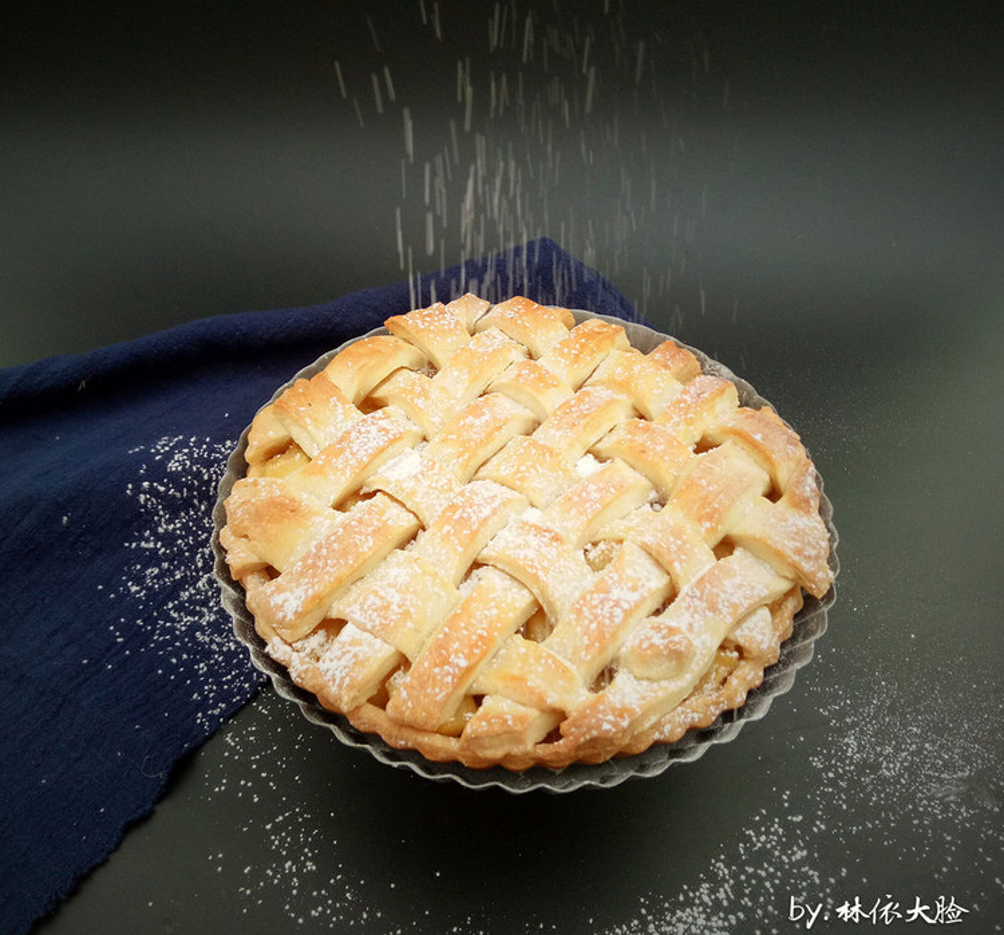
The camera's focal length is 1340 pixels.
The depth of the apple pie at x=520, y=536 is 47cm.
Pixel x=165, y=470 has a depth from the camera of 59cm.
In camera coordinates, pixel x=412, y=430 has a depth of 51cm.
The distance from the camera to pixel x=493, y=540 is 47cm.
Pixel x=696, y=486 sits 48cm from the camera.
